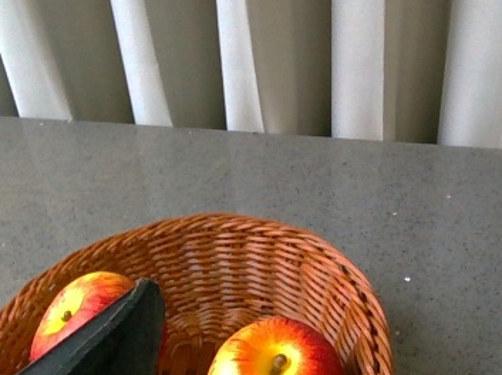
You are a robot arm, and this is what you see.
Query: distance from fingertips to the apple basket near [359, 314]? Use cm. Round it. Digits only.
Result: 24
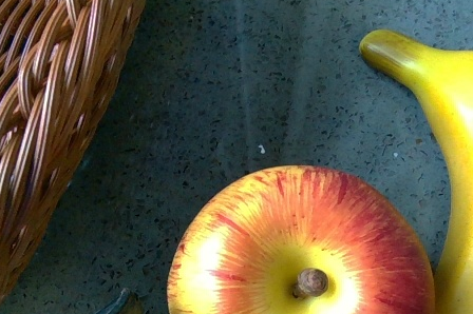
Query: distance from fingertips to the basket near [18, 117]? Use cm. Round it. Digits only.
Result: 8
